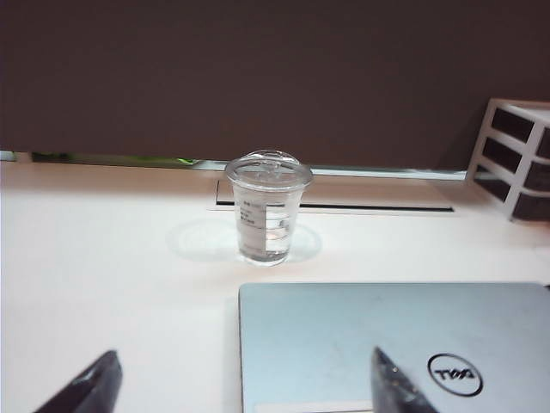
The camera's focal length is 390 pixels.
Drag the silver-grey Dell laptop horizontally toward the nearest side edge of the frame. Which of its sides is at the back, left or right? Left.
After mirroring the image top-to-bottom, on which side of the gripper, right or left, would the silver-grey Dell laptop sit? Right.
